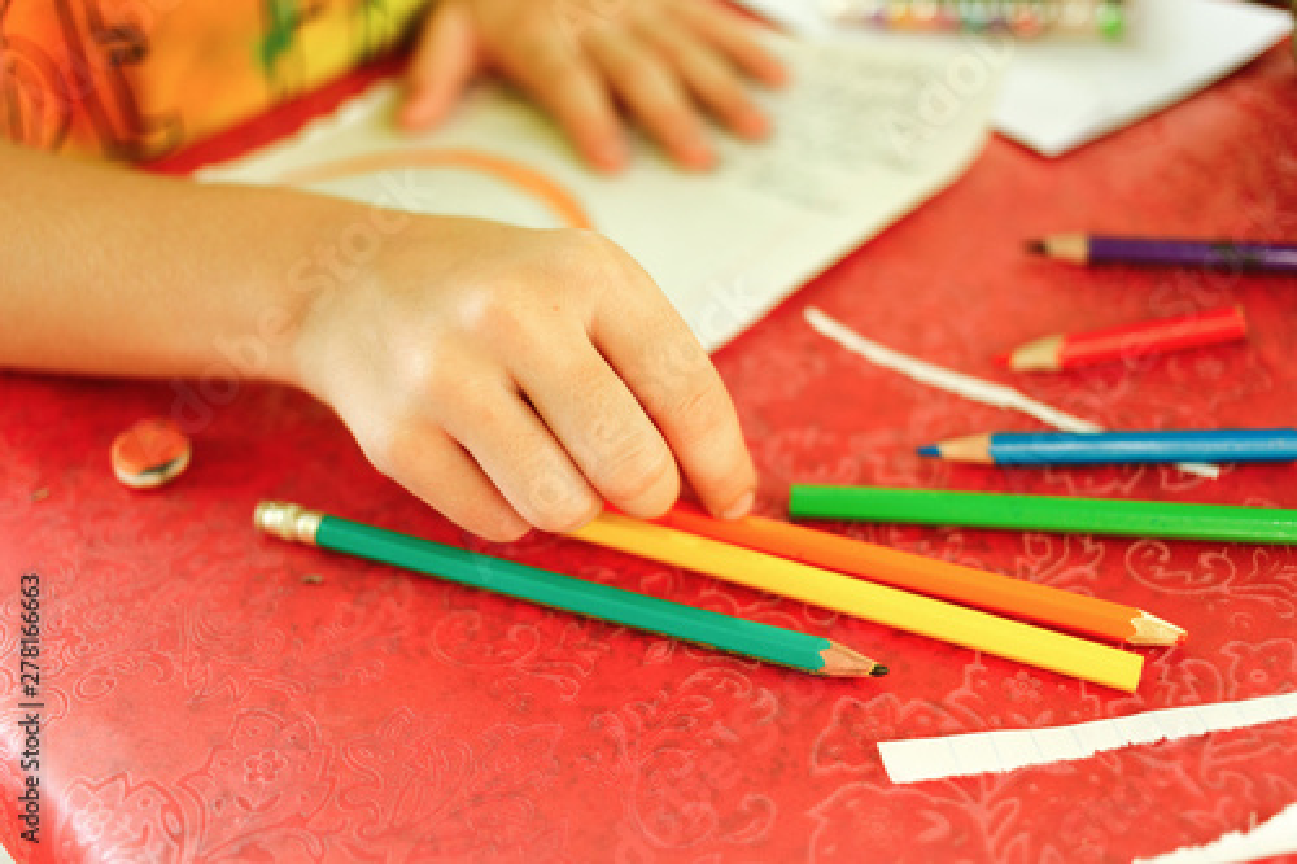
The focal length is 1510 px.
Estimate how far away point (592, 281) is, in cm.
37.1
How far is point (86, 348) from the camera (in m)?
0.409
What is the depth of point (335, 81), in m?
0.544
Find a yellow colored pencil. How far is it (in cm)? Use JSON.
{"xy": [870, 603], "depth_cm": 36.0}
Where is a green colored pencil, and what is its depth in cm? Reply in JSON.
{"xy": [566, 590], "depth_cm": 36.4}
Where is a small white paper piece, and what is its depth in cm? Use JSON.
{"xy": [963, 385], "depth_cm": 42.1}
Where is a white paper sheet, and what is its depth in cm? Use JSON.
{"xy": [670, 211], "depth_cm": 48.1}
